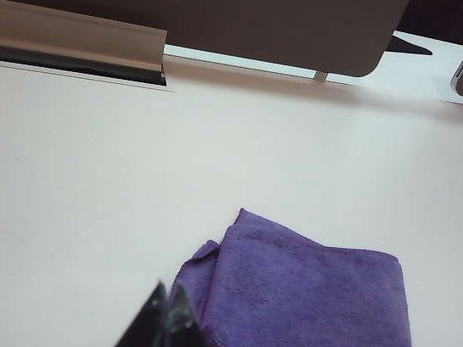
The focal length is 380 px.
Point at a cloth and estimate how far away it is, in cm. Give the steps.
Location: (272, 288)
Endpoints: (176, 278), (402, 278)
Apparent size = 402 − 176 = 226 px
Actual size ≈ 17.5 cm
Distance = focal length × actual size / apparent size = 380 × 17.5 / 226 = 29.4 cm
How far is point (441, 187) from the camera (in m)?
0.491
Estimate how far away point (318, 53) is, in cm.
70.7
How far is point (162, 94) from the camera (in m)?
0.537
